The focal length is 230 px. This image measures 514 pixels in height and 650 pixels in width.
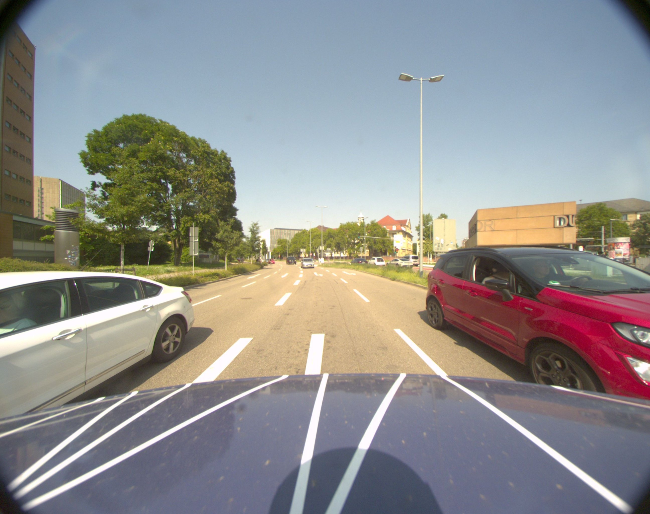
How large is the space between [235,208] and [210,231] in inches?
181

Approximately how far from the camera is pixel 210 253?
44697 millimetres

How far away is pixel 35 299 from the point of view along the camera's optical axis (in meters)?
2.17

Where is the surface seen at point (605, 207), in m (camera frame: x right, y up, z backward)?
(95.88, 17.83, -78.42)

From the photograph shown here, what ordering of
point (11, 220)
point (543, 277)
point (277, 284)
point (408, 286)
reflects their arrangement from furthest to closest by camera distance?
1. point (11, 220)
2. point (277, 284)
3. point (408, 286)
4. point (543, 277)

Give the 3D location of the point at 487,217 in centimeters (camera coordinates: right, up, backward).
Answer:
(2056, 537, -2910)

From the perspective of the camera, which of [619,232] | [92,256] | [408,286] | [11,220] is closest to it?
[408,286]

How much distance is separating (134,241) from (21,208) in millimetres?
48963

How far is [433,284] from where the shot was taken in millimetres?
4712

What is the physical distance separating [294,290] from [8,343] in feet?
32.7

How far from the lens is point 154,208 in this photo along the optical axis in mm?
11036

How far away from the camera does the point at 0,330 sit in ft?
6.48

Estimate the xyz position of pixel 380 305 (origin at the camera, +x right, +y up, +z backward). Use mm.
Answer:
(1811, -1530, -7570)

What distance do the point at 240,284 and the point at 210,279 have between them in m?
2.57

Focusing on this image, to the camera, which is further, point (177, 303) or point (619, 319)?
point (177, 303)

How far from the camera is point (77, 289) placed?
261 cm

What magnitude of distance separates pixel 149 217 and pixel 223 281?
8239 millimetres

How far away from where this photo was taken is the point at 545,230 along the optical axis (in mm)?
26527

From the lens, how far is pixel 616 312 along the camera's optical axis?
7.07ft

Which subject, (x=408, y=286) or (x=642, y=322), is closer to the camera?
(x=642, y=322)

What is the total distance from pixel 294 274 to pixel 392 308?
1624 centimetres

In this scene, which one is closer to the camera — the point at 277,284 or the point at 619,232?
the point at 277,284

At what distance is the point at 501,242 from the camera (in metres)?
28.5
